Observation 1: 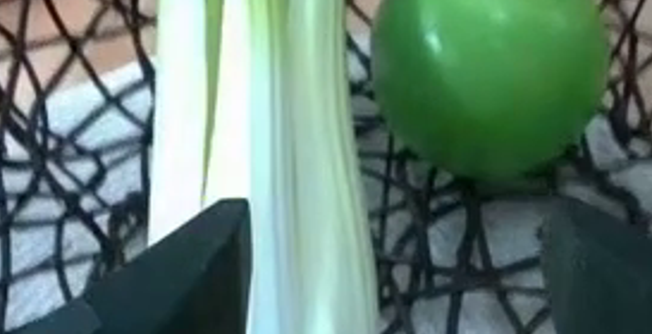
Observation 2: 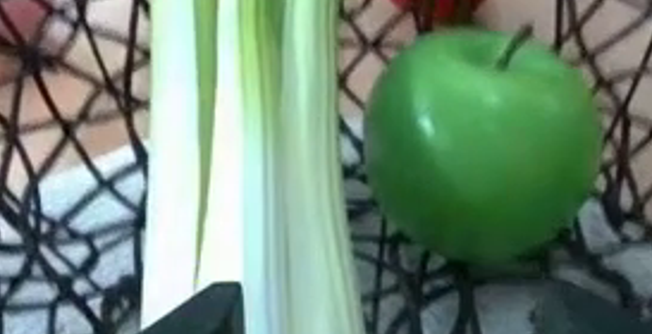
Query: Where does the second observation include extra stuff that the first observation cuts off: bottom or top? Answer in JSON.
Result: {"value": "top"}
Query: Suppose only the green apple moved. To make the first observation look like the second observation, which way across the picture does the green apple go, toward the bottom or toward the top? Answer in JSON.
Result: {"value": "toward the bottom"}
